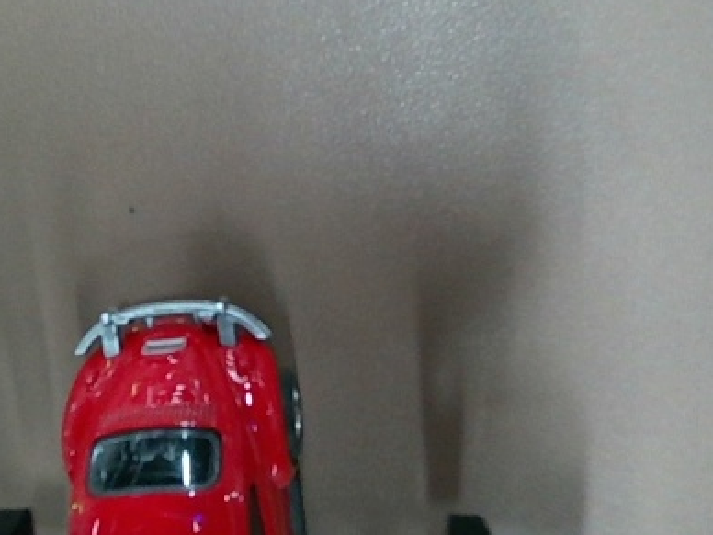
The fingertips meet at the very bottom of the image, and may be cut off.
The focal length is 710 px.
from the fingertips, is the toy at (182,432) under 1 inch away
(yes/no)

No

